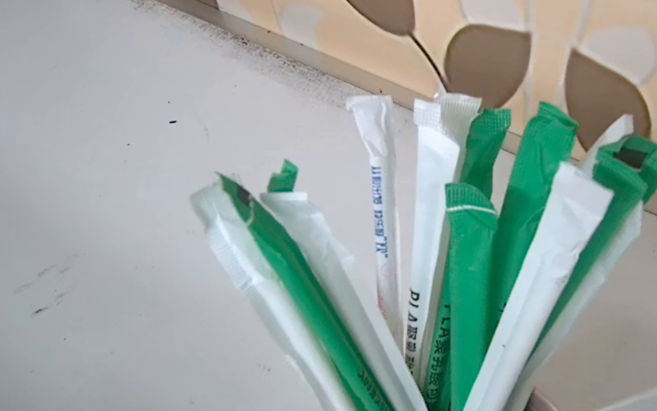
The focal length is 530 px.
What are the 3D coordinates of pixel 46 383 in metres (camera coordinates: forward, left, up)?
(0.389, 0.170, -0.108)

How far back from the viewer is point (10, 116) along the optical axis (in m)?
0.547

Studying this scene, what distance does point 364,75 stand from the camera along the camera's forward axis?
513mm

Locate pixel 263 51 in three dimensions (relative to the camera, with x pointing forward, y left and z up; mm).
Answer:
(549, 51, 132)

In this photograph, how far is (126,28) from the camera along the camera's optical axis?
595mm

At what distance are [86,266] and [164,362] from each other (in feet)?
0.329

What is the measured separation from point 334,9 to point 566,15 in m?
0.215

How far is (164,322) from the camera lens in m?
0.396

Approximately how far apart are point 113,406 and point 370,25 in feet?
1.077

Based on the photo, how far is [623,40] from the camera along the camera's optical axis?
0.323 m

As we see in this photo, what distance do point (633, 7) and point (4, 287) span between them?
0.459 m

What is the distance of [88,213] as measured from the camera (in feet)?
1.532

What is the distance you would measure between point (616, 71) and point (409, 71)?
18.7 cm

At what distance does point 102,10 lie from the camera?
2.026 feet

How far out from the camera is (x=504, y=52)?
0.395 m

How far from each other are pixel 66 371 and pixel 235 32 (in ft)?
1.062

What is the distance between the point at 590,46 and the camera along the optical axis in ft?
1.121

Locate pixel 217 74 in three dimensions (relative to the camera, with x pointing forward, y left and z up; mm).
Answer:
(537, 89, 107)

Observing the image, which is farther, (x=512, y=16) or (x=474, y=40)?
(x=474, y=40)
